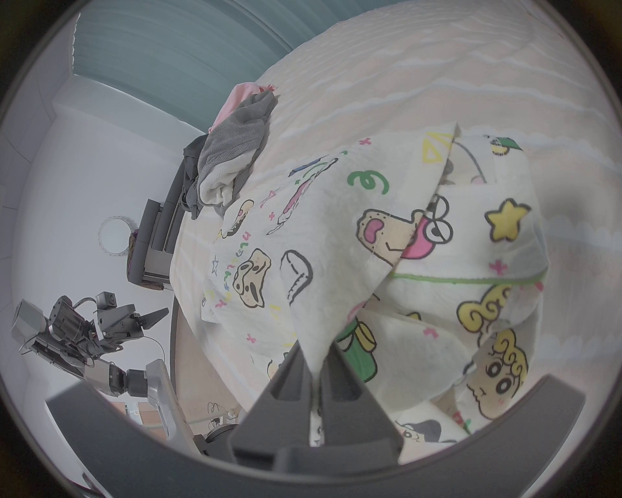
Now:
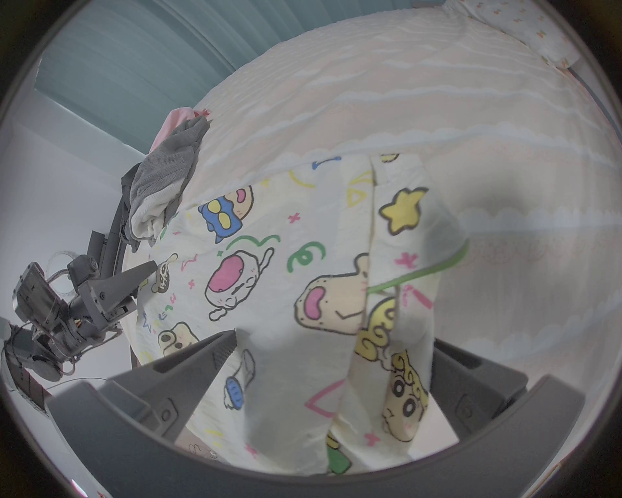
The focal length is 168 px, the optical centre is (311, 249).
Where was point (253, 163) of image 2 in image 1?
[346, 137]
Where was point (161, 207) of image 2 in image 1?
[232, 175]
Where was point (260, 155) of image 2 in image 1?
[353, 129]
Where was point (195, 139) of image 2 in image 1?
[264, 112]
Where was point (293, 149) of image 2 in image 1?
[394, 127]
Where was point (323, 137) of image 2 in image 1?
[426, 119]
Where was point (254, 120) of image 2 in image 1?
[337, 95]
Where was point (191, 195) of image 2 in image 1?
[265, 166]
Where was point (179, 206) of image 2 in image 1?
[250, 176]
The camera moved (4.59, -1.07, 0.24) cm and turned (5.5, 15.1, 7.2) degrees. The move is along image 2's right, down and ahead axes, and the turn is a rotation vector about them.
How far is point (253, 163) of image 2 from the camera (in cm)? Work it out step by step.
Same point in image 1: (346, 137)
Lens distortion: too large to triangulate
Estimated depth ≈ 17.9 cm
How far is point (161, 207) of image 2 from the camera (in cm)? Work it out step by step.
Same point in image 1: (232, 175)
Lens distortion: too large to triangulate
Estimated depth ≈ 25.4 cm
